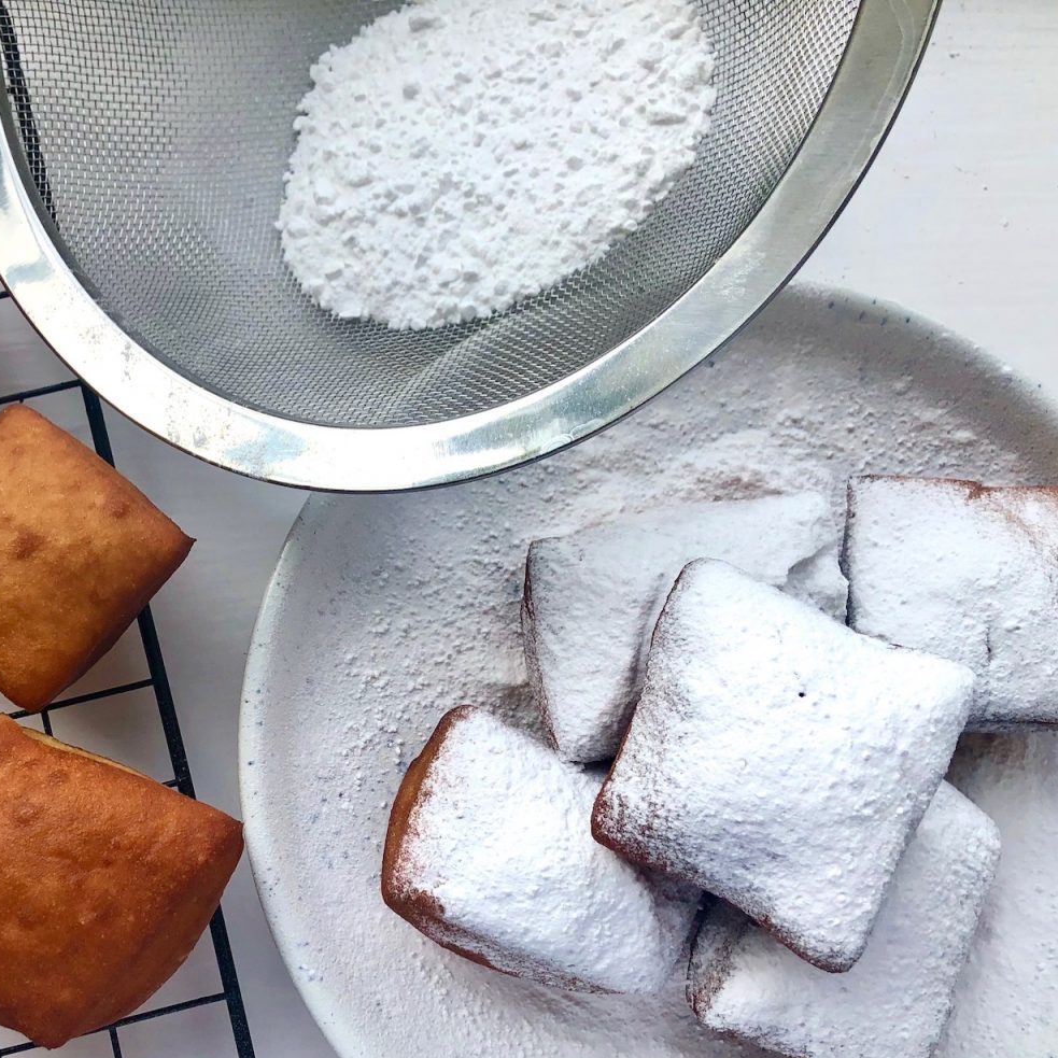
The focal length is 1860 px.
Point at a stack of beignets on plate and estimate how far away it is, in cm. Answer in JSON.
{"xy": [779, 753], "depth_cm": 40.0}
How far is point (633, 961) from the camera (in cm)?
42.5
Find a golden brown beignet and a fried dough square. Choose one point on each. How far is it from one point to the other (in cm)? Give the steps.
Golden brown beignet: pixel (46, 883), depth: about 41.9 cm
Fried dough square: pixel (779, 759), depth: about 40.0 cm
Difference across the image: about 16.4 cm
Depth difference = 41.9 - 40.0 = 1.9 cm
Straight-line distance = sqrt(difference across the image^2 + depth difference^2) = sqrt(16.4^2 + 1.9^2) = 16.5 cm
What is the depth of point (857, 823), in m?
0.399
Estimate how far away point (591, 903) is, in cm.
41.9
